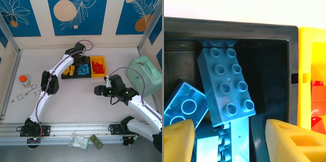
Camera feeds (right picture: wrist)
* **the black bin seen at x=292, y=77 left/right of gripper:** Right
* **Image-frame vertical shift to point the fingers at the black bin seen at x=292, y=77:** Up
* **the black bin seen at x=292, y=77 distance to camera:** 0.095 m
